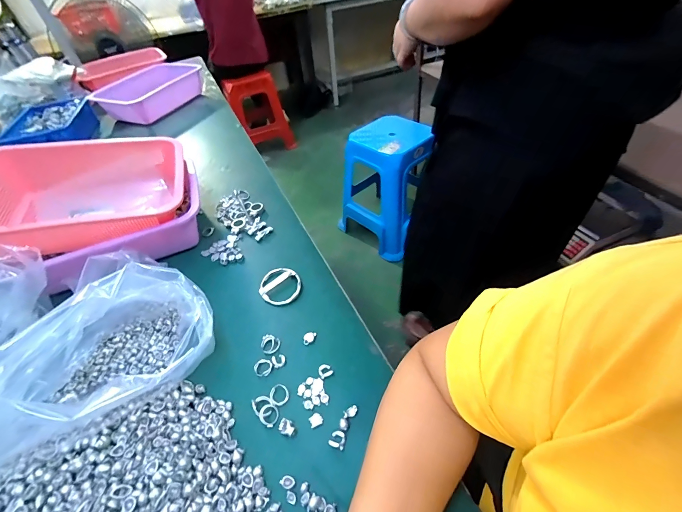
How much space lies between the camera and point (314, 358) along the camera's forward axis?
392 millimetres

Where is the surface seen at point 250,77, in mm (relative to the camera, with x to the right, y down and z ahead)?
(-571, -1129, 2027)

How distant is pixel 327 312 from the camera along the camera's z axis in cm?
43.4

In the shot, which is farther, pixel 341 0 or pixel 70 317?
pixel 341 0

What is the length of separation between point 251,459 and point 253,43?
2412 mm

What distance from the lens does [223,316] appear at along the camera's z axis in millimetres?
457

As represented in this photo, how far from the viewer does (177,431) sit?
33.6 cm

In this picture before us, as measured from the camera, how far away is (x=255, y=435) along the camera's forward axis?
1.120 feet

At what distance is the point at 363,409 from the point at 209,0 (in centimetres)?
220.9

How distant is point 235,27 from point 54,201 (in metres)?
1.871

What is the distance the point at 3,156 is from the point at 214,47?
5.785 ft

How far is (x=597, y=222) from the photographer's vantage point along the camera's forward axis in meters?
1.075

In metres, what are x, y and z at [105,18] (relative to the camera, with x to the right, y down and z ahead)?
(-1.418, -1.432, 1.932)

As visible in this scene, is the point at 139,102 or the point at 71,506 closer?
the point at 71,506

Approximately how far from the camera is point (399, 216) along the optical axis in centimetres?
133.1

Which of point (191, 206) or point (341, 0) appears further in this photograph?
point (341, 0)

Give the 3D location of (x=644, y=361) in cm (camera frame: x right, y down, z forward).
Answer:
(12.0, 4.2, 12.7)

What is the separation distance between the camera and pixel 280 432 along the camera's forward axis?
34.1 cm

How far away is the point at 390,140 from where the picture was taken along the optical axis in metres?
1.256

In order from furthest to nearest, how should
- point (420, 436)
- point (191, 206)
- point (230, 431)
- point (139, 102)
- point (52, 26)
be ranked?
1. point (52, 26)
2. point (139, 102)
3. point (191, 206)
4. point (230, 431)
5. point (420, 436)

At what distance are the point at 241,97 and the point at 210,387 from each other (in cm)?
215.0

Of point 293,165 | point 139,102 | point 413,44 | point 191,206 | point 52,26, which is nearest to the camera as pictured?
point 191,206

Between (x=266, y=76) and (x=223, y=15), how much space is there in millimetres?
375
